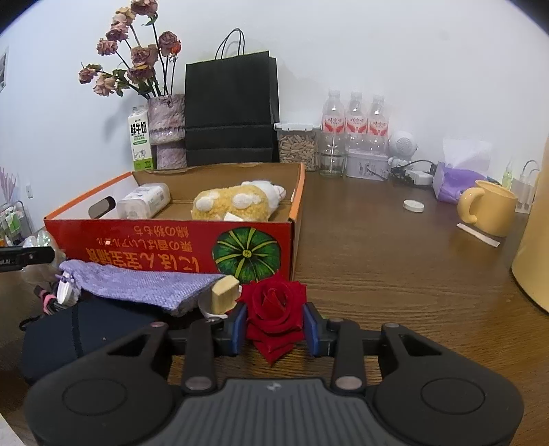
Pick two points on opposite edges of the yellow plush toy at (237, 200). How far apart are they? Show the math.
Physical size ~ 11.4 cm
Endpoints: (194, 199), (279, 201)
Size in pixels = sqrt((279 - 194)**2 + (201 - 199)**2) = 85 px
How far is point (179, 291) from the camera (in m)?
0.156
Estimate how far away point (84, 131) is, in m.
0.795
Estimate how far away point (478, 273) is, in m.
0.241
